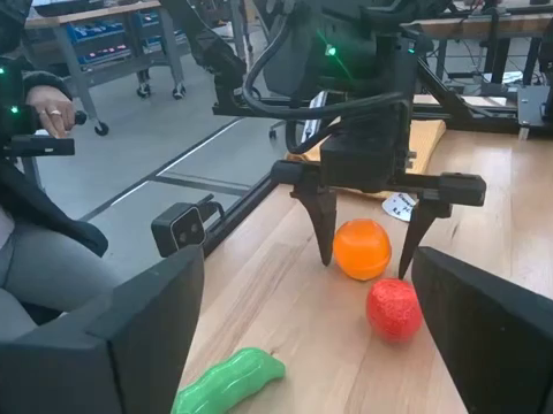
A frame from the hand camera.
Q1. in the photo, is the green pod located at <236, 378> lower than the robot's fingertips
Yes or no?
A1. Yes.

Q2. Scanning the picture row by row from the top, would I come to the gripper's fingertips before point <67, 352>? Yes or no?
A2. Yes.

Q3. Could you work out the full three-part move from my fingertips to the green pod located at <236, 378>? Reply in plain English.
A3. You'd move 0.038 meters to the left, 0.137 meters down and 0.091 meters forward.

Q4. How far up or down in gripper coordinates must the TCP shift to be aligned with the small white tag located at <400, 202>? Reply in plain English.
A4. In the gripper's frame, the vertical correction needed to align with the small white tag located at <400, 202> is 0.097 meters down.

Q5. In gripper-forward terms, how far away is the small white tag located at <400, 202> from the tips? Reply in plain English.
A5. The small white tag located at <400, 202> is 0.310 meters ahead.

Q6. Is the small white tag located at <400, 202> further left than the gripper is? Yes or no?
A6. no

